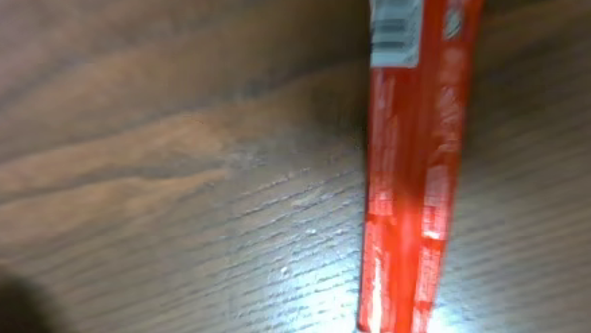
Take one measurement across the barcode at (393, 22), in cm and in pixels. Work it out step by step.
True span: about 1.4 cm
Opposite edges: (372, 22), (420, 22)
Span in pixels = 420 - 372 = 48 px
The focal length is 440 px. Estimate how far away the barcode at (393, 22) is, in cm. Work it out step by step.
Depth = focal length * true span / span in pixels = 440 * 1.4 / 48 = 12.8 cm
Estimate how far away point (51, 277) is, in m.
0.168
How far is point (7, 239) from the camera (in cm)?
16.6
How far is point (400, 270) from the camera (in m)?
0.147
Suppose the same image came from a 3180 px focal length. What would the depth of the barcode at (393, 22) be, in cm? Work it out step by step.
Depth = focal length * true span / span in pixels = 3180 * 1.4 / 48 = 92.8 cm
